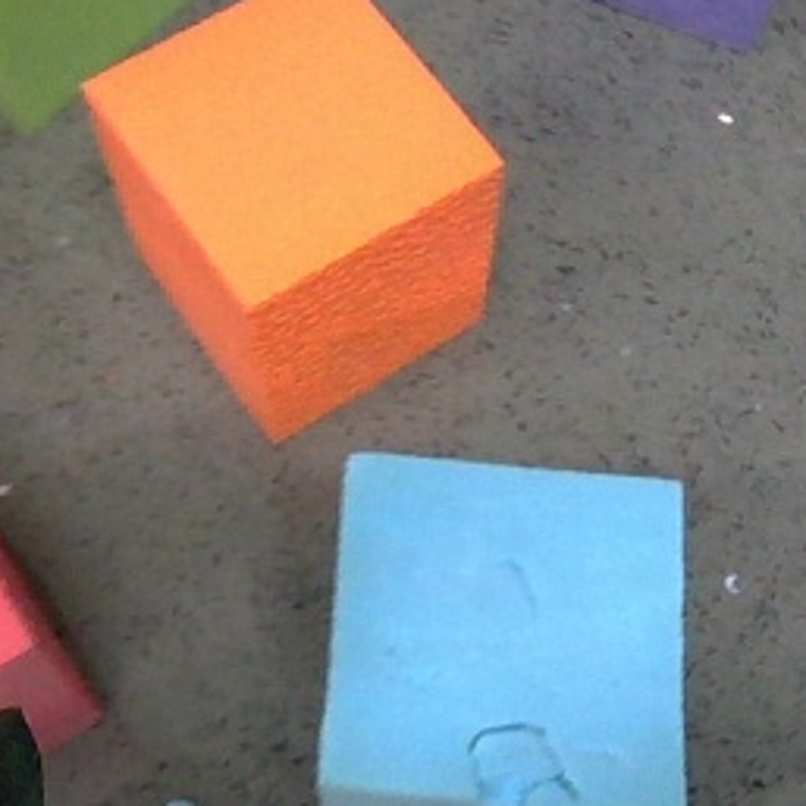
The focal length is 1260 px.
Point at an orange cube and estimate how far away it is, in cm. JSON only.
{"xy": [308, 189], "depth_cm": 23.2}
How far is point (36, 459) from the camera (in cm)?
27.3
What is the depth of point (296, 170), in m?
0.233
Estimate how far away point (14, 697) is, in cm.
21.0
